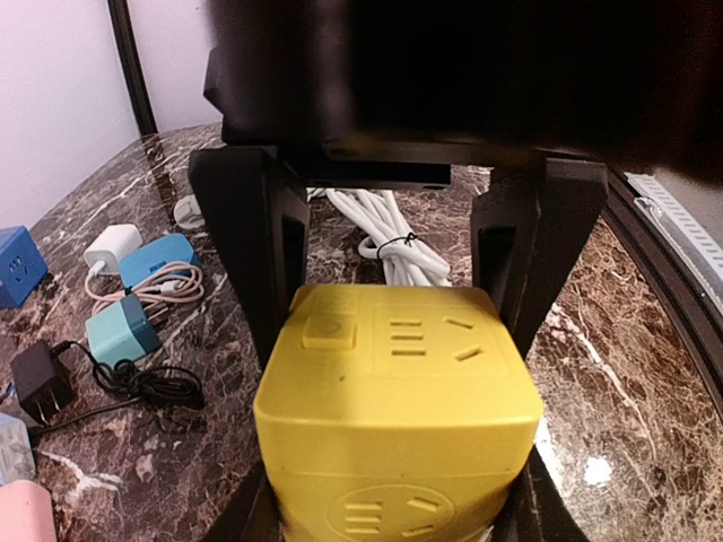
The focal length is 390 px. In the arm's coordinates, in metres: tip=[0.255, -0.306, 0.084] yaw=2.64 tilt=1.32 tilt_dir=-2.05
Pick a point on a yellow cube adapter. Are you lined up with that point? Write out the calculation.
Yellow cube adapter: pixel (398, 405)
Spot straight below the gripper: (361, 478)
Offset right in the picture: about 0.009 m
Offset up in the picture: about 0.002 m
Picture right, in the arm's axes = (cos(yaw), sin(yaw)) = (cos(2.64), sin(2.64)) = (-0.877, 0.481)
Picture up, in the arm's axes = (-sin(yaw), cos(yaw)) = (-0.481, -0.877)
Move = offset right * picture right + offset up * picture up = 0.009 * (-0.877, 0.481) + 0.002 * (-0.481, -0.877) = (-0.009, 0.003) m
Target = tip + move = (0.255, -0.306) + (-0.009, 0.003) = (0.246, -0.303) m
Length of the move = sqrt((-0.009)^2 + 0.003^2) = 0.009 m
Lined up (within 0.02 m)? 0.009 < 0.02, so yes
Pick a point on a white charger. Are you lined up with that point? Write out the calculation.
White charger: pixel (119, 239)
Spot straight below the gripper: (361, 478)
Offset right in the picture: about -0.216 m
Offset up in the picture: about 0.217 m
Picture right, in the arm's axes = (cos(yaw), sin(yaw)) = (cos(2.64), sin(2.64)) = (-0.877, 0.481)
Picture up, in the arm's axes = (-sin(yaw), cos(yaw)) = (-0.481, -0.877)
Move = offset right * picture right + offset up * picture up = -0.216 * (-0.877, 0.481) + 0.217 * (-0.481, -0.877) = (0.085, -0.294) m
Target = tip + move = (0.255, -0.306) + (0.085, -0.294) = (0.340, -0.600) m
Length of the move = sqrt(0.085^2 + (-0.294)^2) = 0.306 m
Lined up (within 0.02 m)? 0.306 >= 0.02, so no
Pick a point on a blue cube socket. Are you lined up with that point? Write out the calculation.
Blue cube socket: pixel (24, 268)
Spot straight below the gripper: (361, 478)
Offset right in the picture: about -0.331 m
Offset up in the picture: about 0.188 m
Picture right, in the arm's axes = (cos(yaw), sin(yaw)) = (cos(2.64), sin(2.64)) = (-0.877, 0.481)
Picture up, in the arm's axes = (-sin(yaw), cos(yaw)) = (-0.481, -0.877)
Move = offset right * picture right + offset up * picture up = -0.331 * (-0.877, 0.481) + 0.188 * (-0.481, -0.877) = (0.200, -0.324) m
Target = tip + move = (0.255, -0.306) + (0.200, -0.324) = (0.455, -0.630) m
Length of the move = sqrt(0.200^2 + (-0.324)^2) = 0.381 m
Lined up (within 0.02 m)? 0.381 >= 0.02, so no
